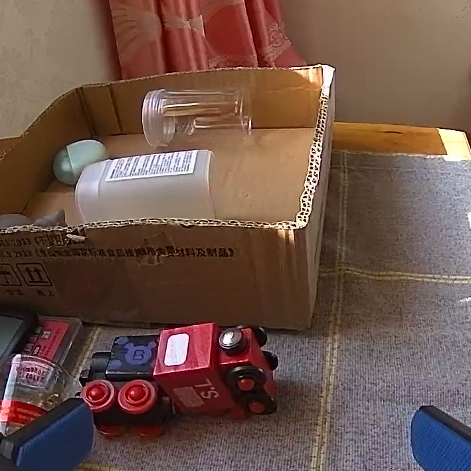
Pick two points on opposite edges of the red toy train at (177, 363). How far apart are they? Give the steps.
Real size ≈ 4.3 cm
Endpoints: (172, 328), (185, 413)
Size in pixels = √((185 − 172)² + (413 − 328)²) = 86 px
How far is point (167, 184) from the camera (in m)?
0.28
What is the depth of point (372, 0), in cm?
120.5
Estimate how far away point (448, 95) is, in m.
1.36
